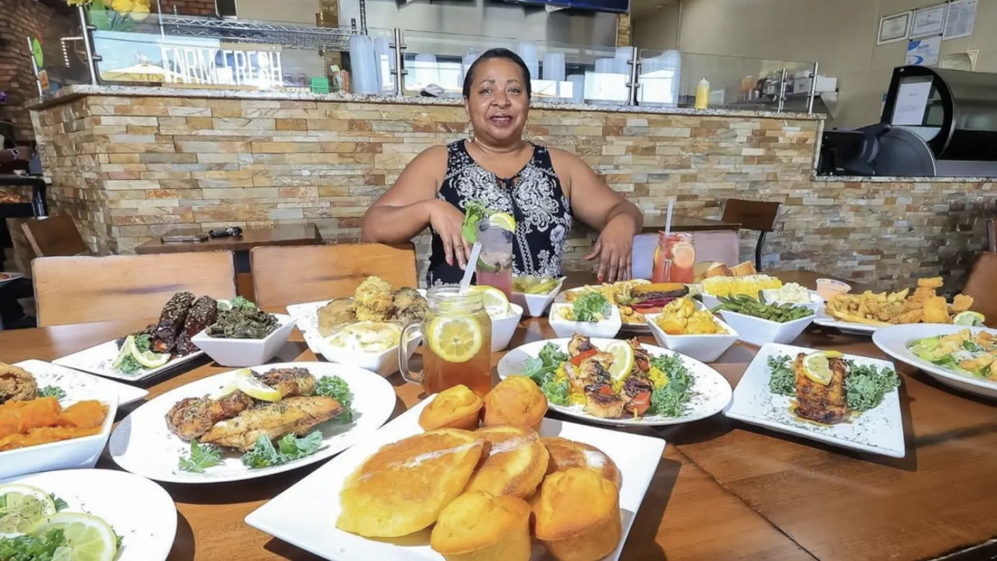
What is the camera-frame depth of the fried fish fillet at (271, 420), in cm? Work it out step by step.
Opposite edges: (201, 442), (338, 402)
True size across the view ~ 22.5 cm
Size in the image = sqrt((338 - 201)**2 + (442 - 402)**2) = 143 px
Focal length ~ 500 px
Depth = focal length * true size / size in the image = 500 * 22.5 / 143 = 78.7 cm
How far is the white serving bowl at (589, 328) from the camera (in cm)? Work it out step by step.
Opposite edges: (548, 320), (622, 322)
True size across the view ~ 18.7 cm
Size in the image = sqrt((622 - 548)**2 + (322 - 320)**2) = 74 px
Depth = focal length * true size / size in the image = 500 * 18.7 / 74 = 126.4 cm
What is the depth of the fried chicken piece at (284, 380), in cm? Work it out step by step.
Opposite edges: (259, 380), (314, 377)
True size across the view ~ 10.1 cm
Size in the image = sqrt((314 - 259)**2 + (380 - 377)**2) = 55 px
Depth = focal length * true size / size in the image = 500 * 10.1 / 55 = 91.8 cm
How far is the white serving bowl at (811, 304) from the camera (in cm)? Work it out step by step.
Opposite edges: (762, 291), (824, 304)
True size across the view ~ 18.0 cm
Size in the image = sqrt((824 - 762)**2 + (304 - 291)**2) = 63 px
Depth = focal length * true size / size in the image = 500 * 18.0 / 63 = 142.9 cm
